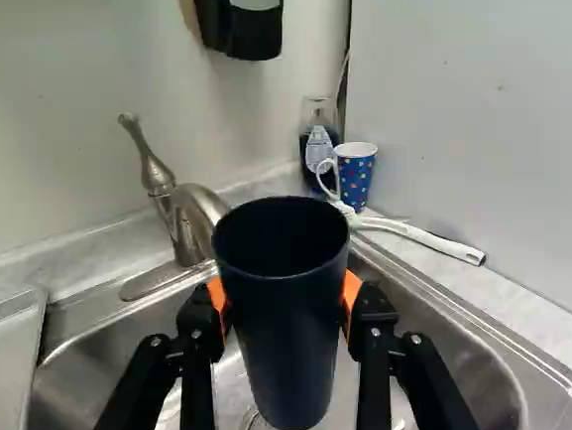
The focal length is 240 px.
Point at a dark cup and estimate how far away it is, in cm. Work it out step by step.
Pixel: (280, 246)
Edge pixels: (271, 197), (322, 416)
Size in pixels = sqrt((322 - 271)^2 + (416 - 197)^2) = 225 px
Actual size: about 16.8 cm
Depth = focal length * actual size / size in pixels = 240 * 16.8 / 225 = 17.9 cm
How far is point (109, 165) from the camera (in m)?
0.402
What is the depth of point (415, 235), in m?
0.450
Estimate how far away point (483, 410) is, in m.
0.297
